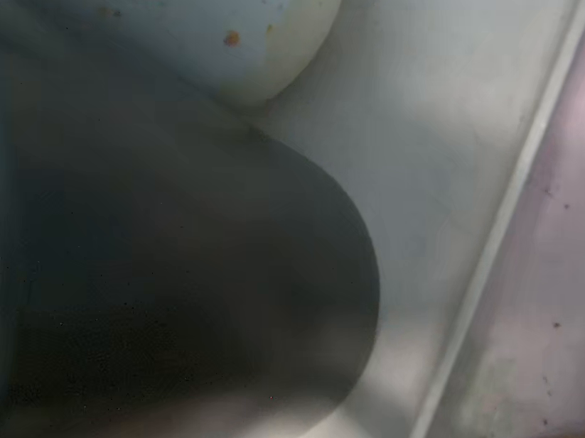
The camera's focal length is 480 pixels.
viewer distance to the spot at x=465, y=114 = 119mm
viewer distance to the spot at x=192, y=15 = 96mm
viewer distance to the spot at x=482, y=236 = 114mm
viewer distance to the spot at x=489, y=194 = 114mm
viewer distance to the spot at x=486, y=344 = 113mm
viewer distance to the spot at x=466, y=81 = 120mm
